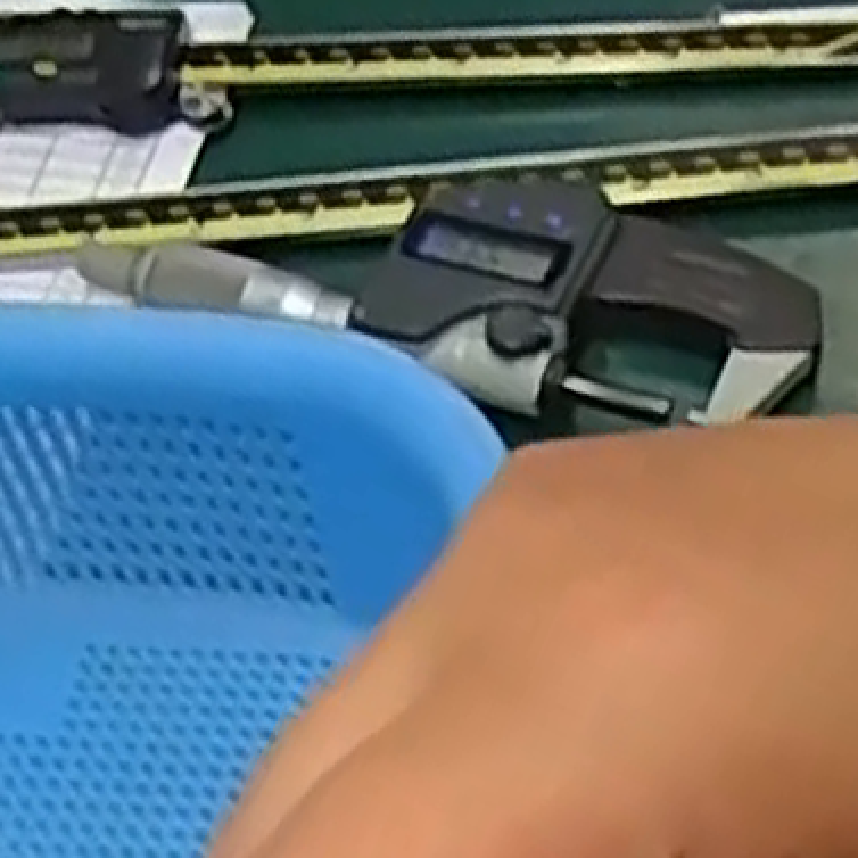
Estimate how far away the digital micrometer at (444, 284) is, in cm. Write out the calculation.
Endpoints: (83, 279), (820, 308)
Real span ≈ 15.9 cm
Apparent span = √((820 − 83)² + (308 − 279)²) = 738 px
Focal length ≈ 1810 px
Distance = focal length × real span ÷ apparent span = 1810 × 15.9 ÷ 738 = 39.0 cm
